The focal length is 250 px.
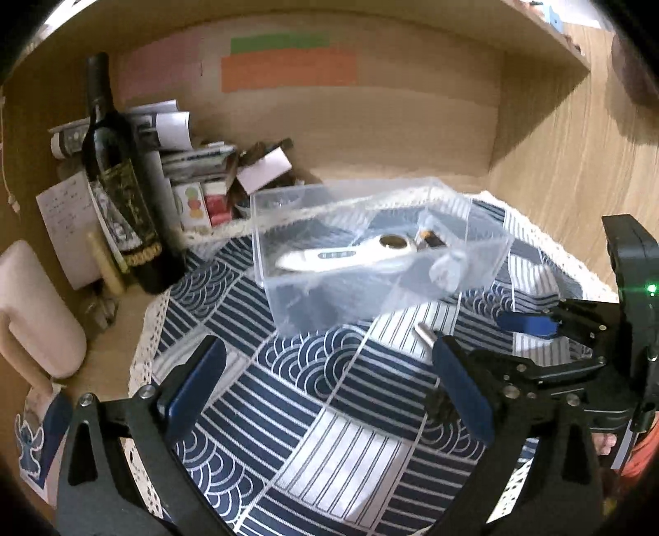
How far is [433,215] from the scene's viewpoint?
0.351 m

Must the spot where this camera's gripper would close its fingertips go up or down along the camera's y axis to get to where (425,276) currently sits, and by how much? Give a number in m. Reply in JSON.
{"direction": "up", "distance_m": 0.027}

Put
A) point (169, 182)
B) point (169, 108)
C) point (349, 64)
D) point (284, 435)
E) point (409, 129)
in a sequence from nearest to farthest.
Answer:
point (284, 435), point (169, 108), point (169, 182), point (349, 64), point (409, 129)

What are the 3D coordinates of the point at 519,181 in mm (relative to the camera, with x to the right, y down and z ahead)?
(373, -168, 375)

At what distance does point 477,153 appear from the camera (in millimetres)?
429

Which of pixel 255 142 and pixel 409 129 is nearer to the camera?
pixel 255 142

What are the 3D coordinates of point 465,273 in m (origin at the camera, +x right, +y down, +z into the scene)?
(0.138, 0.006, 0.233)

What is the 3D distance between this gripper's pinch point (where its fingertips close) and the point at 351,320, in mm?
98

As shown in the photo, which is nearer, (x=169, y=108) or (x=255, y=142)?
(x=169, y=108)

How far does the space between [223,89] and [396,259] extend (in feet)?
1.133

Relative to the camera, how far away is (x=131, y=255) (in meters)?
0.216

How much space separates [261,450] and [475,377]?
0.486 ft

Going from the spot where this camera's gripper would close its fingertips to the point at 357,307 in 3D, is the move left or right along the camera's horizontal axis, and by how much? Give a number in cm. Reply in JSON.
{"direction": "right", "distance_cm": 2.4}

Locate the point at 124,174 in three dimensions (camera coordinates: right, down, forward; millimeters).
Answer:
(-196, -89, 171)

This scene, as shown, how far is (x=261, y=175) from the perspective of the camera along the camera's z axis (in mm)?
317

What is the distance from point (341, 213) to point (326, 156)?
11.2cm

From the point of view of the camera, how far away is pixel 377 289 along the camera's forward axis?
20.5 cm

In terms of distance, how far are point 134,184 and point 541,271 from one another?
514 millimetres

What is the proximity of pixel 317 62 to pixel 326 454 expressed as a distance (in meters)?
0.459

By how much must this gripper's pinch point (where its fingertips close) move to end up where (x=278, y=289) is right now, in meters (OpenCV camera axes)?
(-0.035, -0.019, 0.043)

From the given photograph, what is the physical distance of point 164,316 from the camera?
0.225 metres

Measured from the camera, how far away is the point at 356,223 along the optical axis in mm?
359

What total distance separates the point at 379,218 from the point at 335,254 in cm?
12.9

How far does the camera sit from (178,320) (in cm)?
22.4

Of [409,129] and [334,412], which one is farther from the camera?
[409,129]

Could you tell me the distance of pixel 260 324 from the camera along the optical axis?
0.735 feet

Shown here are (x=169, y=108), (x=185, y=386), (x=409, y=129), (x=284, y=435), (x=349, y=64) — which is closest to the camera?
(x=185, y=386)
